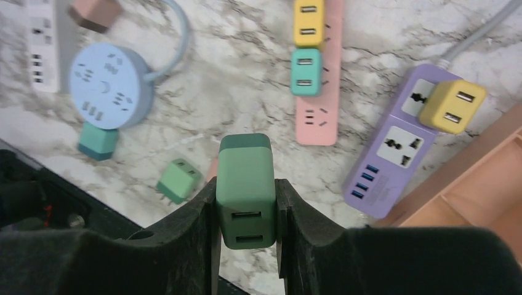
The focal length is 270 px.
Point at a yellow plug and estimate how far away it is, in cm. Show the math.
Pixel: (457, 96)
Edges: (437, 128), (467, 81)
Span in pixels = sqrt((467 - 437)^2 + (128 - 81)^2) = 56 px
Physical span ≈ 4.1 cm
Distance from the camera = focal length * physical span / span in pixels = 270 * 4.1 / 56 = 19.8 cm
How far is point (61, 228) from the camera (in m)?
0.43
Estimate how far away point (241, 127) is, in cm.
33.2
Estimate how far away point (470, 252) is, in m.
0.03
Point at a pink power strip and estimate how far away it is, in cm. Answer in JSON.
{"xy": [316, 109], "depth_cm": 28.0}
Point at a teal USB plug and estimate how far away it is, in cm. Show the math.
Pixel: (307, 59)
Edges: (305, 96), (307, 49)
Span in pixels = sqrt((307 - 305)^2 + (96 - 49)^2) = 47 px
Physical span ≈ 4.0 cm
Distance from the camera = focal length * physical span / span in pixels = 270 * 4.0 / 47 = 23.0 cm
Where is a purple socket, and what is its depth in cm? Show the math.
Pixel: (377, 178)
Edges: (377, 126), (425, 153)
Span in pixels = sqrt((425 - 377)^2 + (153 - 126)^2) = 55 px
Physical span ≈ 5.2 cm
Distance from the camera = focal length * physical span / span in pixels = 270 * 5.2 / 55 = 25.5 cm
